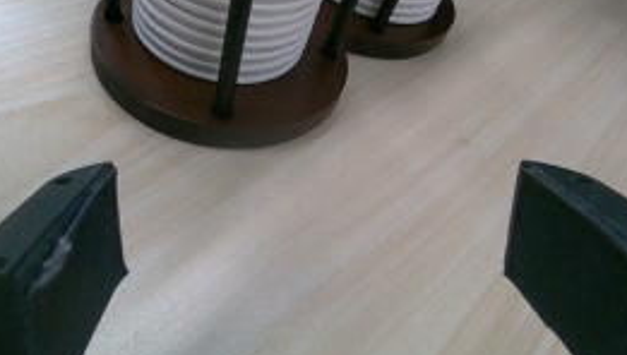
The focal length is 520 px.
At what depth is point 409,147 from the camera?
223 millimetres

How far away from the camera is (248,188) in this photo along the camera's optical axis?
0.181 m

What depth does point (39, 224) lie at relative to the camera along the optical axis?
70mm

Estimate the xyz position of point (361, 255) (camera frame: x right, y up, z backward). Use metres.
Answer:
(0.016, -0.026, -0.179)

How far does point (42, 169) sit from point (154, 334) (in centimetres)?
6.6

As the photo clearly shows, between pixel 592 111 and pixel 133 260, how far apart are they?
25.0cm

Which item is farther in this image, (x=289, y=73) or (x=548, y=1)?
(x=548, y=1)

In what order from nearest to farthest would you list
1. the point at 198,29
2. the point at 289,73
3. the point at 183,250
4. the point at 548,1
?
the point at 183,250, the point at 198,29, the point at 289,73, the point at 548,1

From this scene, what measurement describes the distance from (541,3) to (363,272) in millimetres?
272

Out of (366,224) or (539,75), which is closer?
(366,224)

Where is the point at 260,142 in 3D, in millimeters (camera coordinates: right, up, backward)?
(-20, 13, -192)

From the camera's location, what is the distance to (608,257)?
0.075 meters

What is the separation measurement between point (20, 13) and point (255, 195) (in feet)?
0.415

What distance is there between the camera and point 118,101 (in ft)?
0.609

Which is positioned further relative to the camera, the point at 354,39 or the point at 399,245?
the point at 354,39

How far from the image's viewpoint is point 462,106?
253mm

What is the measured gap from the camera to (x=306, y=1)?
190mm

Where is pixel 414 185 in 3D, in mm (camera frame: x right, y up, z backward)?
(39, -3, -209)

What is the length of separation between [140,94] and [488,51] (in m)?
0.199

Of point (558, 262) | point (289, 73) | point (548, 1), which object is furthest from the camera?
point (548, 1)

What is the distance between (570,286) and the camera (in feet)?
0.273

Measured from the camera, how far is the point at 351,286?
0.170m

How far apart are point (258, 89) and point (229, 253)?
0.069 metres
